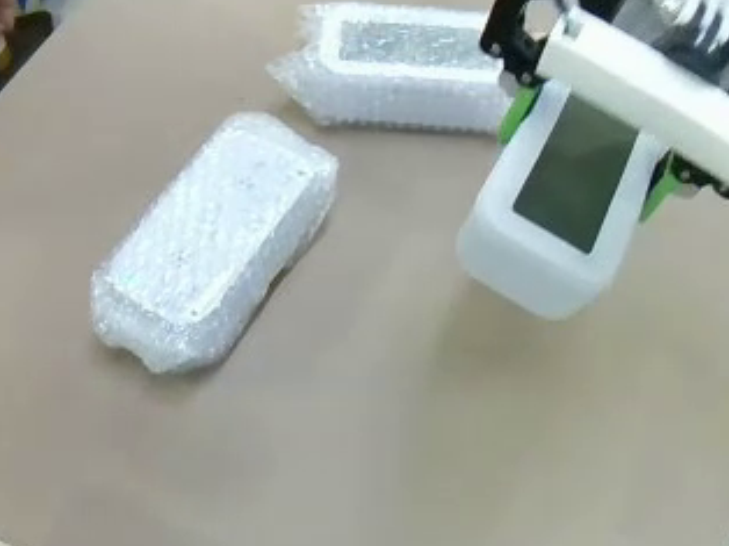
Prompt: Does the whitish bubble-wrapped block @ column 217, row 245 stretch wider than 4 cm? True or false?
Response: True

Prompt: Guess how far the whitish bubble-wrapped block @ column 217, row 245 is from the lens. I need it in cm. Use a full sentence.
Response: Seen from the camera, the whitish bubble-wrapped block @ column 217, row 245 lies at a depth of 48.0 cm.

